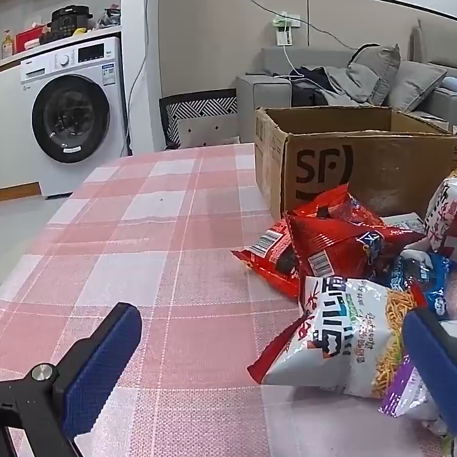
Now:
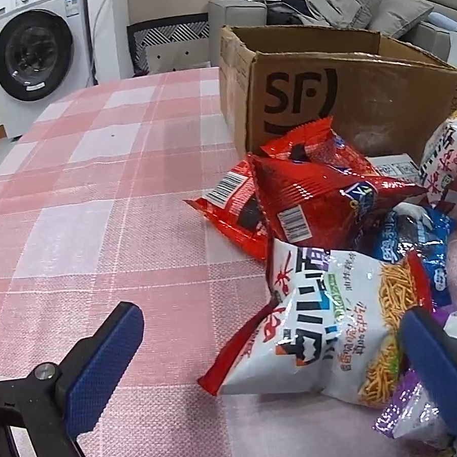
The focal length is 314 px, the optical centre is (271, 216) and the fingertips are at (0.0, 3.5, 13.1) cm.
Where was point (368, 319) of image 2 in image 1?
[376, 323]
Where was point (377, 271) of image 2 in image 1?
[384, 294]
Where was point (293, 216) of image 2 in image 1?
[319, 259]
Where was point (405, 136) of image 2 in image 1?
[412, 198]
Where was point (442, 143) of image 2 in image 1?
[440, 199]
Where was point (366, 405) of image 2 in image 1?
[379, 397]
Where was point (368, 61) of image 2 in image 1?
[377, 136]
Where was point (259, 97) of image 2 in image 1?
[291, 170]
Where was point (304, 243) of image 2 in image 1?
[328, 276]
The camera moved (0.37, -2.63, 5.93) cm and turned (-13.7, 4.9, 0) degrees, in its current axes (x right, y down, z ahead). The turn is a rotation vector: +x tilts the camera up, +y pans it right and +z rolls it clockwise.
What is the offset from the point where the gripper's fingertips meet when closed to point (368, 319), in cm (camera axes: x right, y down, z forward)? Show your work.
Match in image 1: (376, 323)
Lens distortion: noticeable, but triangulation still works here
With the camera's turn undone = (376, 323) rotated by (13.7, -4.9, 0) degrees = (342, 243)
Shift in y = 243 − 319 = -76 px
Pixels from centre = 243 − 216 = 27 px
Depth = (focal length × move down − pixels from centre × move ahead) / shift = (314 × (-2.63) − 27 × 5.93) / (-76) = (-825.82 − 160.11) / (-76) = -985.93 / (-76) = 13.0 cm
Right of the camera ≈ 4.3 cm
Down from the camera ≈ 4.6 cm
From the fingertips = (right, down, depth) − fingertips = (4.3, 4.6, 13.0) − (0.0, 3.5, 13.1) = (4.3, 1.1, -0.1) cm
If I closed now, would that point be between the fingertips? maybe
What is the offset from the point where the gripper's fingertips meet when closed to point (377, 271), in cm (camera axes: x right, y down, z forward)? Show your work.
Match in image 1: (384, 294)
Lens distortion: noticeable, but triangulation still works here
With the camera's turn undone = (384, 294) rotated by (13.7, -4.9, 0) degrees = (352, 216)
Shift in y = 216 − 271 = -55 px
Pixels from centre = 216 − 216 = 0 px
Depth = (focal length × move down − pixels from centre × move ahead) / shift = (314 × (-2.63) − 0 × 5.93) / (-55) = (-825.82 − 0) / (-55) = -825.82 / (-55) = 15.0 cm
Right of the camera ≈ 5.3 cm
Down from the camera ≈ 2.8 cm
From the fingertips = (right, down, depth) − fingertips = (5.3, 2.8, 15.0) − (0.0, 3.5, 13.1) = (5.3, -0.7, 1.9) cm
If I closed now, would that point be between the fingertips? no
